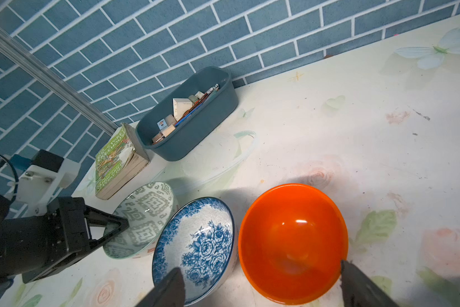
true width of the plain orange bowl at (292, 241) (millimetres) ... 110
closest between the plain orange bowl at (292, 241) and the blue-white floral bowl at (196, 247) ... plain orange bowl
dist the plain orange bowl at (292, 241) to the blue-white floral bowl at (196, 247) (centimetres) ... 14.0
